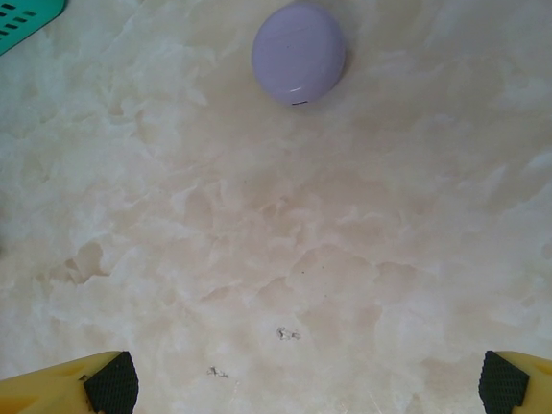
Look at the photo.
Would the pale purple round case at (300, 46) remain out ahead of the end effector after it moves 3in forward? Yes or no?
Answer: yes
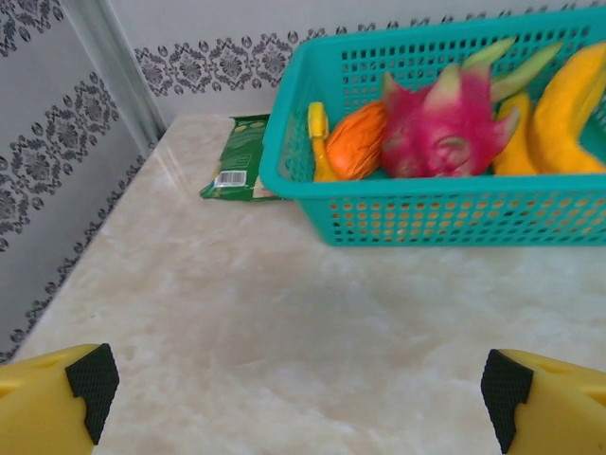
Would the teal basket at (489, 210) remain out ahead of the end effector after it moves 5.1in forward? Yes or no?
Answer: yes
